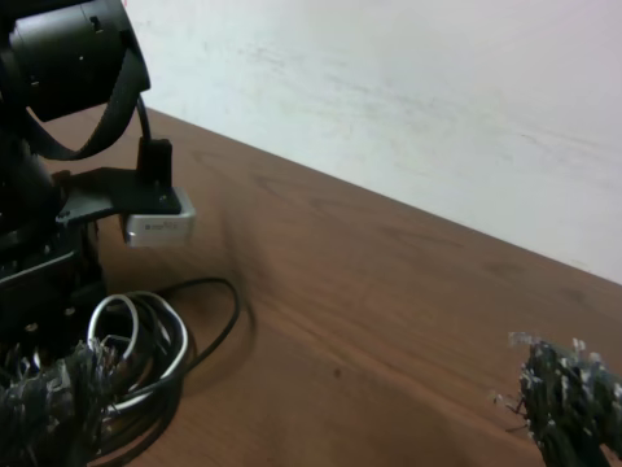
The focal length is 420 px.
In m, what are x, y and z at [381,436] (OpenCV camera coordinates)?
(0.048, 0.137, 0.284)

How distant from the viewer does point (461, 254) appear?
52.8cm

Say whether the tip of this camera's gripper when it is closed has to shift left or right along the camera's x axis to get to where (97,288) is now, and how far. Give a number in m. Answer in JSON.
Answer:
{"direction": "left", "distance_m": 0.122}

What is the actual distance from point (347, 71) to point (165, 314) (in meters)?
0.430

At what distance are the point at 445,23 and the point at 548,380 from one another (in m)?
0.534

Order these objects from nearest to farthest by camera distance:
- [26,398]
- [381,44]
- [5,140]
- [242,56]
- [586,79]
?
[26,398] < [5,140] < [586,79] < [381,44] < [242,56]

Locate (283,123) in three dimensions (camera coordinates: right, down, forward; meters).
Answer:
(-0.044, -0.173, 0.662)

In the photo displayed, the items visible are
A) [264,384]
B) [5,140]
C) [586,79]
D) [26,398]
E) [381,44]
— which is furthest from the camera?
[381,44]

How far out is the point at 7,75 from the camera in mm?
186

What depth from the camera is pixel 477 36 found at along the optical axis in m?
0.509

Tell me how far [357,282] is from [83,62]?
0.310 m

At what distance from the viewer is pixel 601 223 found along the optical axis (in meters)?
0.529

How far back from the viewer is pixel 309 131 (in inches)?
25.50

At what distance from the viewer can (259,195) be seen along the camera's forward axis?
21.74 inches

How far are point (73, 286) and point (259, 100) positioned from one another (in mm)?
496

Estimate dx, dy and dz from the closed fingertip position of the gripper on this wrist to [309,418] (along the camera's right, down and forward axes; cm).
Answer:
(0.0, 9.0, 18.9)

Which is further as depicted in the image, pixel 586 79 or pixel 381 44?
pixel 381 44

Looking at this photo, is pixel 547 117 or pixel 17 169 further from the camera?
pixel 547 117

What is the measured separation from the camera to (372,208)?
59.2 centimetres

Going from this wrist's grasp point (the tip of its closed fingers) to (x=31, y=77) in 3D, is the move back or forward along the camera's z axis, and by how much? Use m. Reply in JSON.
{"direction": "forward", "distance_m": 0.093}

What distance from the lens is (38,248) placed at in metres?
0.223

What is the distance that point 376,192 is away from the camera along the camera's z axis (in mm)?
640

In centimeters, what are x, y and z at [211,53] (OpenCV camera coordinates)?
(-15.9, -28.8, 66.9)

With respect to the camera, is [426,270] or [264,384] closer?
[264,384]

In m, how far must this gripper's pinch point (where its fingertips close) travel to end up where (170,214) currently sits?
0.190

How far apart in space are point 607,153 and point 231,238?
0.450m
